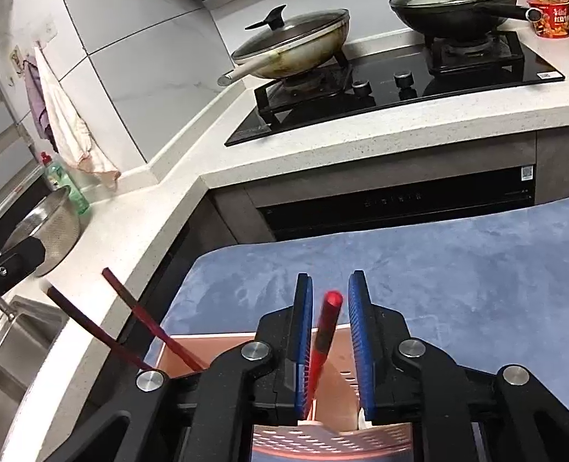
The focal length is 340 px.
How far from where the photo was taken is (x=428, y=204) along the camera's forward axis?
63.2cm

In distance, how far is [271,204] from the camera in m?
0.742

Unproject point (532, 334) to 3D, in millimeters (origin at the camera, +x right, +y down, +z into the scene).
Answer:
(238, 110, 258)

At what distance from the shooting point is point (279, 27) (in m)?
0.725

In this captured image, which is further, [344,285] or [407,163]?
[407,163]

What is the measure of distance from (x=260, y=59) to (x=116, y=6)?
1.444ft

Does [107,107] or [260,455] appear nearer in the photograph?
[260,455]

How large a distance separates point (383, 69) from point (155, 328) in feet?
2.649

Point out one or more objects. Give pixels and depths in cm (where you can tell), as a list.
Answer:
- red chopstick (327, 321)
- dark red chopsticks (142, 314): 24.6 cm

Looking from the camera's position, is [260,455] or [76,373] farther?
[76,373]

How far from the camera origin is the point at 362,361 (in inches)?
3.13

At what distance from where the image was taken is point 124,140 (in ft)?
2.395

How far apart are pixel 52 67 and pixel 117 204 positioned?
1.315 feet

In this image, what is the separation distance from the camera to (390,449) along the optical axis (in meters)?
0.247

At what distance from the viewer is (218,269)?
54.5cm

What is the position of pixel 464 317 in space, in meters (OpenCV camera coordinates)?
(0.185, 0.094, 0.312)

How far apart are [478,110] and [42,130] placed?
99.9cm

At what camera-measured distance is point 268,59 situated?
0.644 meters
